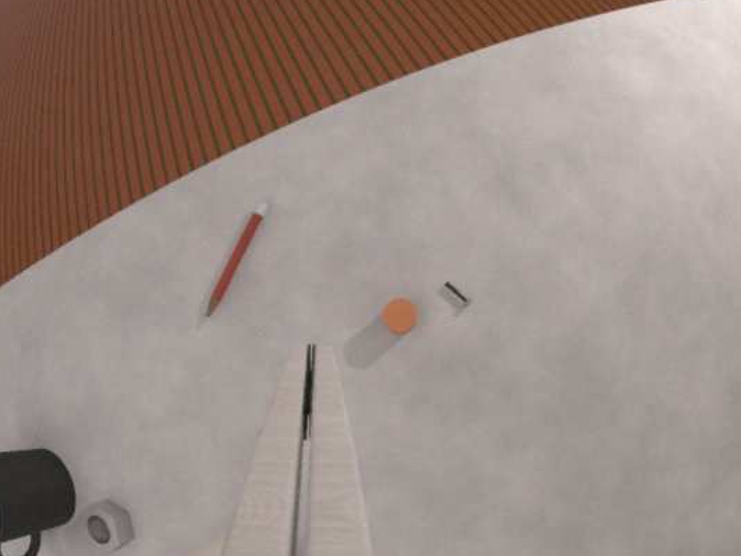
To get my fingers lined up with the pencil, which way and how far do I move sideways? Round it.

Estimate: 6cm left.

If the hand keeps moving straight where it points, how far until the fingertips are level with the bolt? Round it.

Around 10cm to go.

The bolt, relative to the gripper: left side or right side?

That's right.

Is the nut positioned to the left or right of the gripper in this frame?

It's left for the nut.

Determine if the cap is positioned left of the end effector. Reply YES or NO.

NO.

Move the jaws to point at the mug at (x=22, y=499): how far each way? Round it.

22cm left and 15cm down in the tool frame.

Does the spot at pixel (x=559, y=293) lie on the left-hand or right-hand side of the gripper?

Right, judging by the image.

